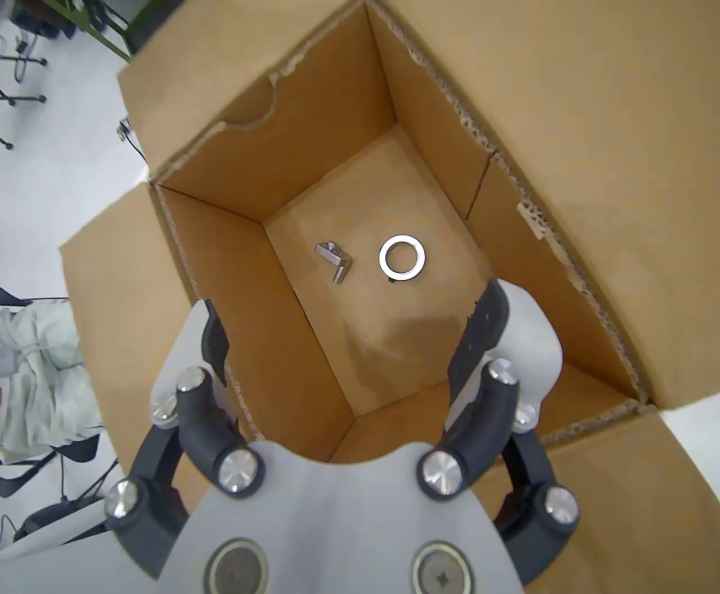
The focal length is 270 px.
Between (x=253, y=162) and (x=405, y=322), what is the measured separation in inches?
9.24

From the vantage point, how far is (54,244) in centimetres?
149.8

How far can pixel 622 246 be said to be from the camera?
11.3 centimetres

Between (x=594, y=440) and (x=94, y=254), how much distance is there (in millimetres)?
389

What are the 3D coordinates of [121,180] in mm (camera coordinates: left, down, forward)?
(1187, -564, 1350)

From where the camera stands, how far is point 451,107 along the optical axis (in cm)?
15.5

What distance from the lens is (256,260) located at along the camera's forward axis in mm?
314

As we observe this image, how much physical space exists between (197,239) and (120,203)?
0.077 m

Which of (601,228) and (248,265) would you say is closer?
(601,228)

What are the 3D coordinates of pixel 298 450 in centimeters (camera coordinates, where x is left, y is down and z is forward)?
(4.1, 13.4, 21.8)

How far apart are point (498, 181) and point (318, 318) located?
25.2 centimetres

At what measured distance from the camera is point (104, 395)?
0.217 m

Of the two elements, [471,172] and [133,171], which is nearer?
[471,172]

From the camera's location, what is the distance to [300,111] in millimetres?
236

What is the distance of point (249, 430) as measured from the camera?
0.640ft

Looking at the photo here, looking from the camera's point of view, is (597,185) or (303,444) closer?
(597,185)

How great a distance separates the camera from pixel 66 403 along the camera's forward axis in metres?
0.626

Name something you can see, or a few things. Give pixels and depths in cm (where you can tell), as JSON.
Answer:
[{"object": "small bent metal bracket", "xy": [337, 260], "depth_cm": 31.1}, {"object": "open cardboard box", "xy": [563, 111], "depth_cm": 12.0}, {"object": "metal ring", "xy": [385, 256]}]
